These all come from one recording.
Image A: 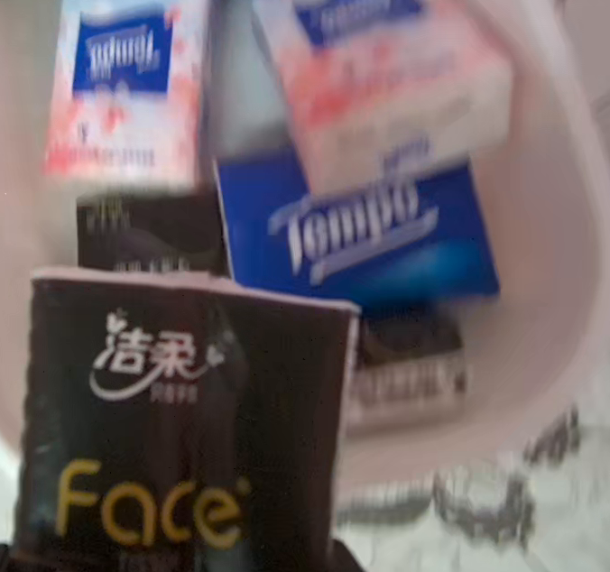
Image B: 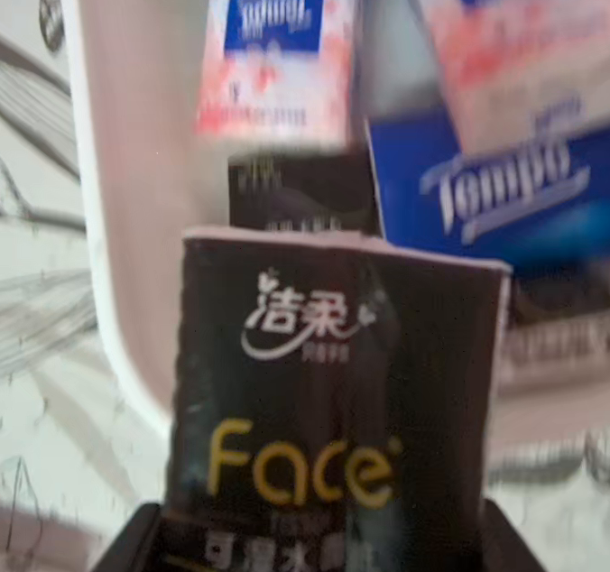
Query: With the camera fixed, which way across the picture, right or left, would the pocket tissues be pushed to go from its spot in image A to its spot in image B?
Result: Right.
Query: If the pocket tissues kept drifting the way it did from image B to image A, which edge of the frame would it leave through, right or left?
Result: Left.
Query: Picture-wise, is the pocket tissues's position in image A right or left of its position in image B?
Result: Left.
